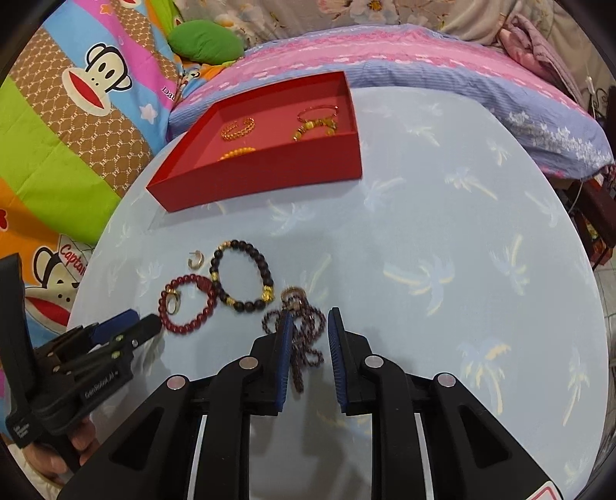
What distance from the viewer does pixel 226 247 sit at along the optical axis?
8.08 inches

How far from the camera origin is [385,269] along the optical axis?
6.27 inches

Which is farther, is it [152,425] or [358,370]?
[358,370]

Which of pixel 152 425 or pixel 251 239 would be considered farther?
pixel 251 239

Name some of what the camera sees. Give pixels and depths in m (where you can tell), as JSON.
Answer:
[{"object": "red tray", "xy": [269, 177], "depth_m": 0.213}, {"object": "red bead bracelet", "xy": [188, 304]}, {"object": "dark purple bead strand", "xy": [304, 334]}, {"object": "black bead bracelet", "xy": [242, 275]}]

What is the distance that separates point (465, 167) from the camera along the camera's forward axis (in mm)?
189

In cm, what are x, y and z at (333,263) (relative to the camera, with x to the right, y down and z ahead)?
(1.7, 0.3, 17.2)

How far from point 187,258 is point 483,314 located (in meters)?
0.25

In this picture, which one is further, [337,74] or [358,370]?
[337,74]

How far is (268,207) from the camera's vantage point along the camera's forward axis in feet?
0.71

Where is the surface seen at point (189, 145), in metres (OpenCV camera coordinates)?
(-0.177, -0.167, 0.292)

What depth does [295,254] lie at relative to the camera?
0.602ft

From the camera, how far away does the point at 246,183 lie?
0.724 feet

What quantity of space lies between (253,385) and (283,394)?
0.01m

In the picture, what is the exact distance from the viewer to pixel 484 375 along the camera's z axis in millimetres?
104

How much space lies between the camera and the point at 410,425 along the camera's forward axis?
1.90 inches

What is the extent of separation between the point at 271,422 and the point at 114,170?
19.69 inches

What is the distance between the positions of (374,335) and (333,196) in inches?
4.90
